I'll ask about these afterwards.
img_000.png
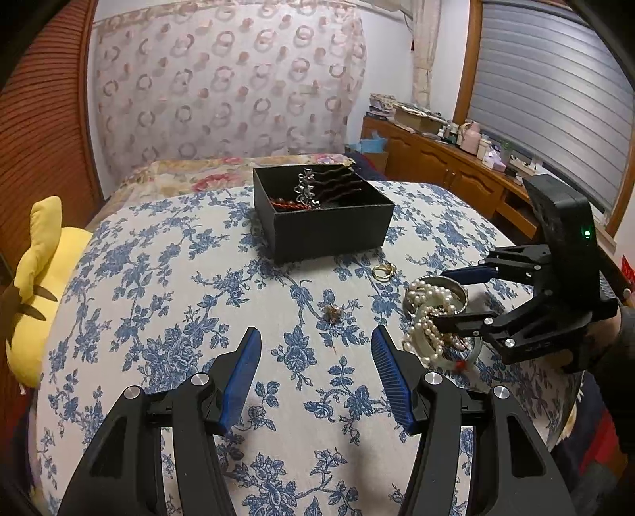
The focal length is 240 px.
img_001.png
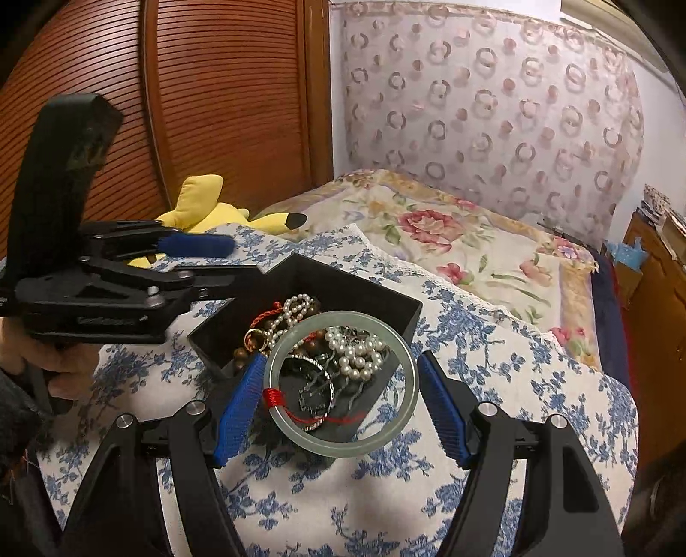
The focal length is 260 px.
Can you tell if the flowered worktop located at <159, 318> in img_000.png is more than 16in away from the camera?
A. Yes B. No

B

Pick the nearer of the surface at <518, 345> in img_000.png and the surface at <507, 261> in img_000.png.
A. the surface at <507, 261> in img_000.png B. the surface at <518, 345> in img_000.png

B

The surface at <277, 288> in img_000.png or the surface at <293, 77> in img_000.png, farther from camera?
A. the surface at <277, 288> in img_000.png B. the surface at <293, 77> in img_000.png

B

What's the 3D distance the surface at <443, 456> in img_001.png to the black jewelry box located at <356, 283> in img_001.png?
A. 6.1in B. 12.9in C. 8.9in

A

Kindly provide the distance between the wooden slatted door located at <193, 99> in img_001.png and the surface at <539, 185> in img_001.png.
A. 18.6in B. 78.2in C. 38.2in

B

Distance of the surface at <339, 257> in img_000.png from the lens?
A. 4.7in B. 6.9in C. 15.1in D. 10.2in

D

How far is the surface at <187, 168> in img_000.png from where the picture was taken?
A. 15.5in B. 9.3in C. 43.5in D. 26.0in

C

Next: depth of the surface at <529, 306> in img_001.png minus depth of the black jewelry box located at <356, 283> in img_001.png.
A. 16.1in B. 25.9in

A

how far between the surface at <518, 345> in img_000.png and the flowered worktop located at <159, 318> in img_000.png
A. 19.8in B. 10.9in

B

